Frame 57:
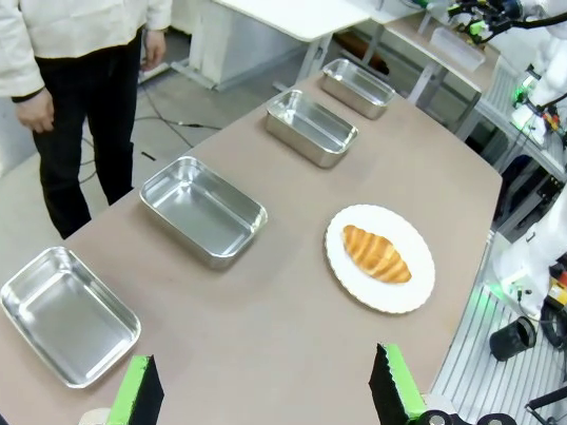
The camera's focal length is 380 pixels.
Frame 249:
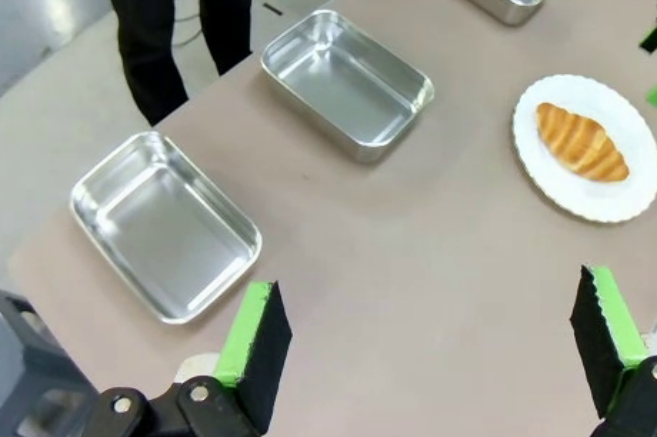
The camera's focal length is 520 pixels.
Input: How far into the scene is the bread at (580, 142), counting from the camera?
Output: 622 millimeters
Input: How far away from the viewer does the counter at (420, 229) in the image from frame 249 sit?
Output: 563 millimeters
